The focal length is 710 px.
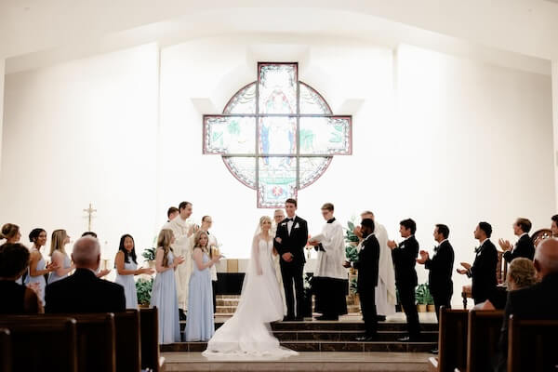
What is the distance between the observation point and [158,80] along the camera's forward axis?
13.7 metres

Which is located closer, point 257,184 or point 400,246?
point 400,246

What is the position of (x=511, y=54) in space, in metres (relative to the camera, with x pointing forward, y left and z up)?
(10.63, -3.49, 1.97)

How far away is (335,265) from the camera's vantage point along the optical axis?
976 centimetres

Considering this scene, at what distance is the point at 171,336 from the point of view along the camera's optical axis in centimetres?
855

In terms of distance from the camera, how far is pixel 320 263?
9836mm

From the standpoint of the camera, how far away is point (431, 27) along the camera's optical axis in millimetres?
10836

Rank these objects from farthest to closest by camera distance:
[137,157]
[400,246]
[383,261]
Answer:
[137,157], [383,261], [400,246]

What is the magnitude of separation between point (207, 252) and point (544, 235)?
4.29 meters

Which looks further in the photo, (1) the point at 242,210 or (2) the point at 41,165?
(1) the point at 242,210

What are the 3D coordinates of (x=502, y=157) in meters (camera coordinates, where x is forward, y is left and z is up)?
(11.65, -3.68, 0.47)

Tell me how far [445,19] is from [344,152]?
178 inches

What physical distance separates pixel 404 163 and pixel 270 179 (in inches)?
117

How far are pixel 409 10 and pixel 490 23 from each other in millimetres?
1227

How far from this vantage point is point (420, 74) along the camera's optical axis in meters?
13.0

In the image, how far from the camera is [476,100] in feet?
39.6

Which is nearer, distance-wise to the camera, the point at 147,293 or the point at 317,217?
the point at 147,293

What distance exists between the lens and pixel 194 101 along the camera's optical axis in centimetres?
1402

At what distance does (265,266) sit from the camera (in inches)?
354

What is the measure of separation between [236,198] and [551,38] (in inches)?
269

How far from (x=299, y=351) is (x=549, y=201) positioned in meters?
5.07

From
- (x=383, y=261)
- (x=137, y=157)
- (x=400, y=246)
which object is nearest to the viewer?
(x=400, y=246)

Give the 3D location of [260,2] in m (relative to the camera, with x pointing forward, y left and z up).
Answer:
(11.30, 0.29, 2.93)
